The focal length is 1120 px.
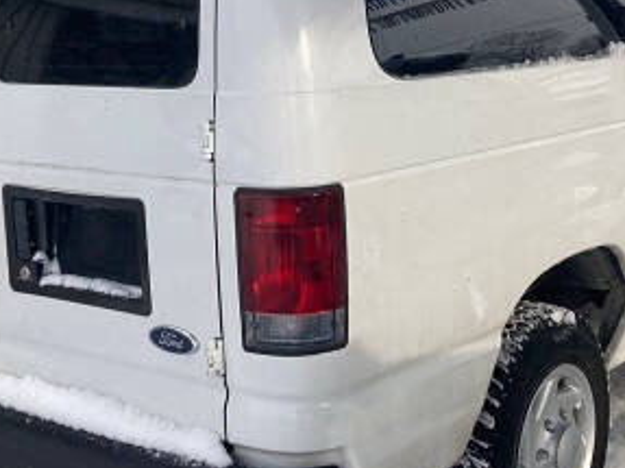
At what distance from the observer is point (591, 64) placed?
324 cm

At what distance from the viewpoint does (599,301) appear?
3719 mm

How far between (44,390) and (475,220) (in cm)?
119

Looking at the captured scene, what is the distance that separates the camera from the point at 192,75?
8.12 feet

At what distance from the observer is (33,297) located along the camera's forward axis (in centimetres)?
288

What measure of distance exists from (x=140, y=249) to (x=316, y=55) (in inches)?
24.7

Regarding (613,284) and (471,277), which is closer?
(471,277)

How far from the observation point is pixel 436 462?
2.87 metres

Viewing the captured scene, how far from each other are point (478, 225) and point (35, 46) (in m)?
1.20

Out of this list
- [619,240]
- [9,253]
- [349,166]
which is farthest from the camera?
[619,240]

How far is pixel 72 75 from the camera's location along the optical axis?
8.93ft

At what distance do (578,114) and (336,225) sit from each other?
1062mm

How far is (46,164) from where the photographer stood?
2.76 meters

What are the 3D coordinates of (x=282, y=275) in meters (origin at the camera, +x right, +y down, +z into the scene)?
(-0.07, 0.09, 2.43)

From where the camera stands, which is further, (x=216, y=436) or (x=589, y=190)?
(x=589, y=190)

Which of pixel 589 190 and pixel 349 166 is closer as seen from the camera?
pixel 349 166

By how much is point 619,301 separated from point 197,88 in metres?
1.80

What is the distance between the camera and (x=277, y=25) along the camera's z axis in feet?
7.82

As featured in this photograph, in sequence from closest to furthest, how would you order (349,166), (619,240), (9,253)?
(349,166) < (9,253) < (619,240)

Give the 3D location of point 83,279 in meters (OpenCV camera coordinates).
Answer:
(-0.57, 0.11, 2.78)

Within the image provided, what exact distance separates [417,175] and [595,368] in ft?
3.81

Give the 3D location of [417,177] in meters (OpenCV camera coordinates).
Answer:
(0.25, -0.13, 2.64)

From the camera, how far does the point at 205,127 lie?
246cm
